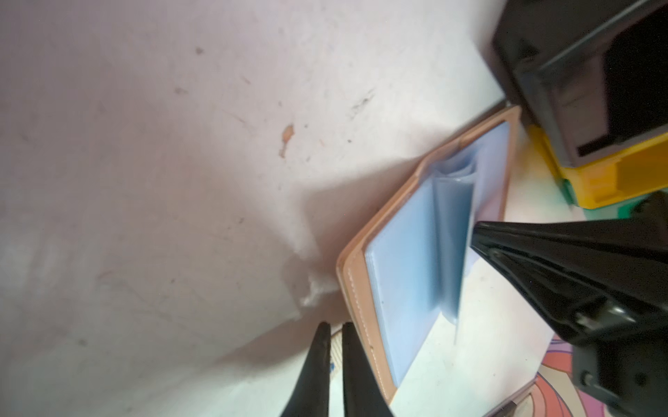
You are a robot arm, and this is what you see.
- how much behind the point at x=318, y=25 is the point at x=452, y=375
In cm, please. No need to be exact.
- The point at x=452, y=375 is 16 cm farther back.
- Let me know the depth of the point at x=132, y=305. In cm, please. No need to be exact.
- Roughly 7 cm.
- distance from camera to the point at x=578, y=380? In cm, please. No need to be exact.
- About 13 cm from the camera.
- depth of the point at x=252, y=152
In cm, please. No need to be exact.
- That's 7 cm.
- Between the point at x=252, y=152 and the point at x=587, y=165, how far is it? In cm, please. No need to be exact.
- About 23 cm, straight-line.
- Could you work out the distance between the point at x=578, y=380 and the point at x=319, y=262? In cm, please. No need to be exact.
- It comes to 16 cm.
